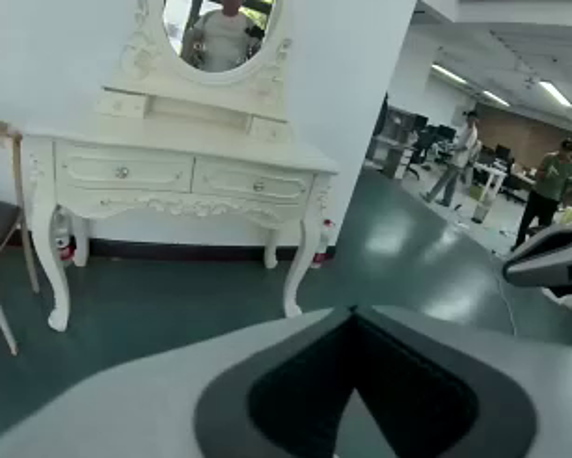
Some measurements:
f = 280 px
Q1. Is the separation between the spot at pixel column 248, row 174 and the camera under 5 feet?
A1. Yes

Q2. Is the separation between the spot at pixel column 127, row 343 and the camera under 5 feet?
A2. Yes

Q3. Is the separation between the spot at pixel column 375, row 293 and the camera under 10 feet?
A3. Yes

Q4. Is the separation between the spot at pixel column 520, row 54 and the camera under 4 feet?
A4. No

Q5. Is the separation between the spot at pixel column 174, row 242 and the camera under 8.5 feet?
A5. Yes

